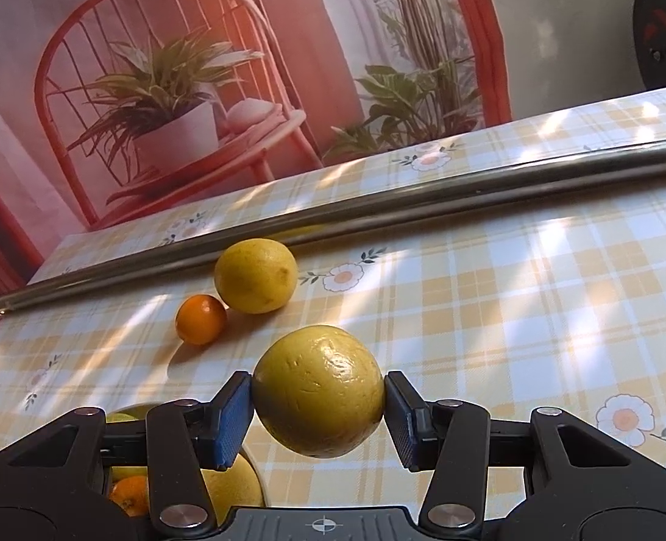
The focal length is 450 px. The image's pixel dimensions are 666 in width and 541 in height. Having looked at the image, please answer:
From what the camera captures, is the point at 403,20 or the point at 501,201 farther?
the point at 403,20

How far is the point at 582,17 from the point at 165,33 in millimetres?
1190

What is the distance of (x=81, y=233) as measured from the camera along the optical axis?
2.345 ft

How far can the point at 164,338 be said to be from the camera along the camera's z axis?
36.0 cm

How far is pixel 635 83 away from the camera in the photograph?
114.5cm

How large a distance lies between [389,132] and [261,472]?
0.778m

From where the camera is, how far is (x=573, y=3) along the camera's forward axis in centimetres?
105.4

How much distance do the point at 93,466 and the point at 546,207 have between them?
333 millimetres

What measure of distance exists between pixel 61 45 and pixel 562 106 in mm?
1388

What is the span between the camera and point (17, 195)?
2.038 feet

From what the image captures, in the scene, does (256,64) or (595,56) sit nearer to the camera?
(256,64)

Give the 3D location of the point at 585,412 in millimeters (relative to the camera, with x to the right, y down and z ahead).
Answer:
(126, 70, 194)

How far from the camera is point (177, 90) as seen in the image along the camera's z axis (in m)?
0.670

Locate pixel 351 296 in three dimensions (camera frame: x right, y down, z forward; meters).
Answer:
(0.013, 0.018, 0.322)

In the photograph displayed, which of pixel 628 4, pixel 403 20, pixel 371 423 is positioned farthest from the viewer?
pixel 628 4

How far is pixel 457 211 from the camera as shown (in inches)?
13.40

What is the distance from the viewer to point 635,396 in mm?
187

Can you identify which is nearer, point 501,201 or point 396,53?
point 501,201

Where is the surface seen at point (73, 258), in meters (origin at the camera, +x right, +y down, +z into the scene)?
(-0.374, -0.018, 0.582)

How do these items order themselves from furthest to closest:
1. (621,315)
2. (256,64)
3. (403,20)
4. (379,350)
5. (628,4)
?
(628,4) > (403,20) > (256,64) > (379,350) > (621,315)

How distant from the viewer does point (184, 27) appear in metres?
0.626

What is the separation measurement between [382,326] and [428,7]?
0.758 metres

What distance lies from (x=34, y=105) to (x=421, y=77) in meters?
0.718
